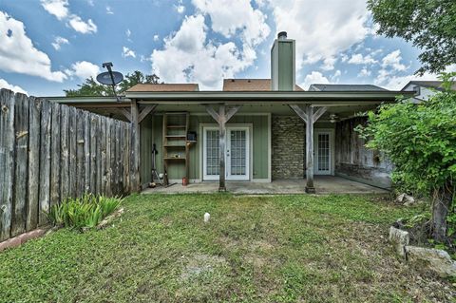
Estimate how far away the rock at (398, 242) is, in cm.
199.1
